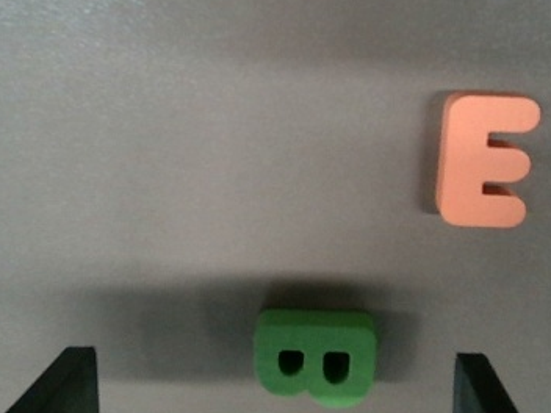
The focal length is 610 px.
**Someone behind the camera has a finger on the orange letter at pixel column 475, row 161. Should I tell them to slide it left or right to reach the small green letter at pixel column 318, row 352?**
Left

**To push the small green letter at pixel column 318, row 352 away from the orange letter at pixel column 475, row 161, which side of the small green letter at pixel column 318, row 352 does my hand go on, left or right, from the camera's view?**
Right

